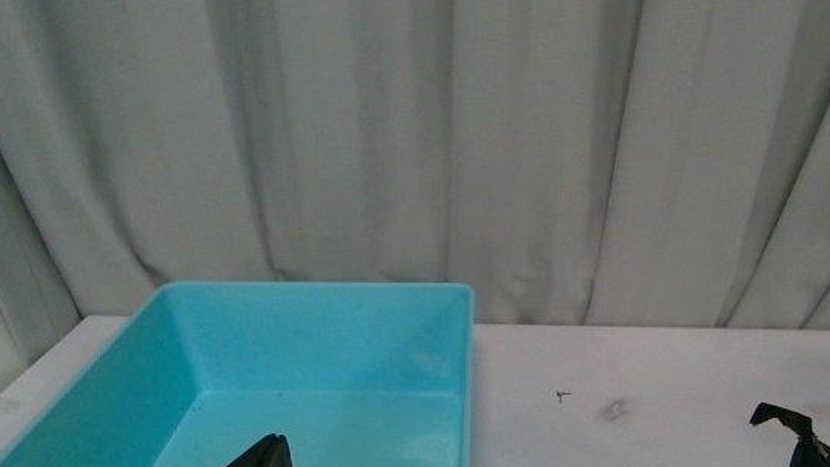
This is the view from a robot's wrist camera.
1. Moving forward 30 in along where it's aimed, does the hand stay short of the teal plastic box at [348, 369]?
no
2. is the teal plastic box left of the jaws
yes
